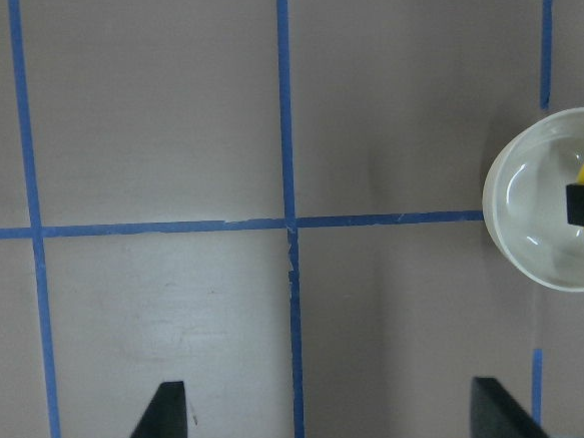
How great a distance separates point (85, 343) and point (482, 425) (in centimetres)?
41.0

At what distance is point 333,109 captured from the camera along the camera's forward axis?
43.5cm

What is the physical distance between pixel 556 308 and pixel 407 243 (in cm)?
16.6

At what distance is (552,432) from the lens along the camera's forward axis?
0.47m

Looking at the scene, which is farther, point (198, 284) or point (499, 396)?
point (198, 284)

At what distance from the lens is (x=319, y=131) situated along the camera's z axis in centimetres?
43.7

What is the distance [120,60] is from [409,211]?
0.999 ft

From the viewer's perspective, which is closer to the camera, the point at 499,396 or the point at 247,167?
the point at 499,396

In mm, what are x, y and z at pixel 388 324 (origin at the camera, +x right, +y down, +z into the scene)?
(95, 104, 457)

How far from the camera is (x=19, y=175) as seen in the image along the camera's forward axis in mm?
432

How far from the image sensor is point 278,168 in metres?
0.44

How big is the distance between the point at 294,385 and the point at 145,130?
0.28 meters

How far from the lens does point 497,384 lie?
13.8cm

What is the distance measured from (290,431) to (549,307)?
0.940 feet

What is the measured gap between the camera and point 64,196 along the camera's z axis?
1.429 feet

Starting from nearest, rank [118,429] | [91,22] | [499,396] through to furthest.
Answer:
[499,396], [91,22], [118,429]

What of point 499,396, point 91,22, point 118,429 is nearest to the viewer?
point 499,396

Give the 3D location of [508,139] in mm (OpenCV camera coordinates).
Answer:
(207, -76, 443)

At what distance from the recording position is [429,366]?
46.3 cm

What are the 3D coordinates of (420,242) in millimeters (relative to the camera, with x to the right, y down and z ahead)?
(124, 22, 450)

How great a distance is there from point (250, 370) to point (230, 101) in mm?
261

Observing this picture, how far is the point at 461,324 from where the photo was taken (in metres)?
0.46

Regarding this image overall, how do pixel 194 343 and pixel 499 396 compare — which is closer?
pixel 499 396
